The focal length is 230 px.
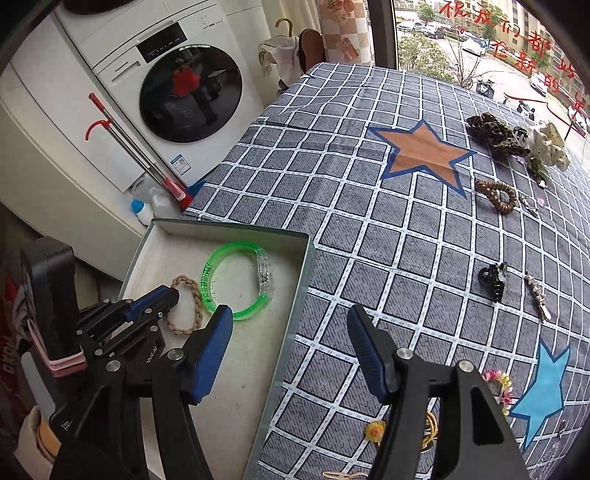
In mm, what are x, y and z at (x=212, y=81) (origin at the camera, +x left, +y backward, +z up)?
(343, -765, 770)

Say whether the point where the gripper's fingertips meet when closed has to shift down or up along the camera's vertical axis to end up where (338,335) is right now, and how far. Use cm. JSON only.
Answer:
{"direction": "down", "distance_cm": 3.3}

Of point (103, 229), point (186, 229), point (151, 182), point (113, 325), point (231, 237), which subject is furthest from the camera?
point (151, 182)

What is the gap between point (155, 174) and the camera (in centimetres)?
81.6

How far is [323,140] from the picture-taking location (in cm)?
28.3

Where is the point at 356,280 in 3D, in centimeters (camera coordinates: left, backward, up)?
(-5.9, -19.4, -2.5)

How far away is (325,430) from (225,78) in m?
1.189

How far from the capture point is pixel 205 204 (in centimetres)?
28.6

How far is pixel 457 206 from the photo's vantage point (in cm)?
19.4

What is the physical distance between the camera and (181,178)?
3.439ft

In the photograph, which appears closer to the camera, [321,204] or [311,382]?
[311,382]

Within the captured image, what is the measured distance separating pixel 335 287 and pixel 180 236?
200 mm

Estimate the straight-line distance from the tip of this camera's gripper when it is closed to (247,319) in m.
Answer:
0.084

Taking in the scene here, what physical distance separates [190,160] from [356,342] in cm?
117.5

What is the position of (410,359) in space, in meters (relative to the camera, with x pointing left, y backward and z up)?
(-0.045, -0.067, -0.039)

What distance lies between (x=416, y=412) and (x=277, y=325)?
15.4cm

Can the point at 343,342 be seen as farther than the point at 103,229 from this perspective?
No

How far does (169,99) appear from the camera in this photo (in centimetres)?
71.4

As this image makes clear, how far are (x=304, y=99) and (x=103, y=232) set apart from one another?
84.6 centimetres

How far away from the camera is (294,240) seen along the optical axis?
199 millimetres

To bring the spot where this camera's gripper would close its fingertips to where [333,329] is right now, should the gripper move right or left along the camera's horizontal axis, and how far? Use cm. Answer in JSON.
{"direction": "right", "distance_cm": 3.7}

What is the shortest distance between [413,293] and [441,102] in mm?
367

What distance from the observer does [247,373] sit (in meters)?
0.177

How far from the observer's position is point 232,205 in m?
0.275

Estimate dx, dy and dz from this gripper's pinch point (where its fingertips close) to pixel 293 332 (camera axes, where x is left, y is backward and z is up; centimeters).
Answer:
(-0.3, -4.5, -2.8)

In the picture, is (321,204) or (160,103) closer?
(321,204)

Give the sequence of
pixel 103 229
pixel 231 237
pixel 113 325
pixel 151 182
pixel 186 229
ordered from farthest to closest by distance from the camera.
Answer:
pixel 151 182 → pixel 103 229 → pixel 186 229 → pixel 231 237 → pixel 113 325
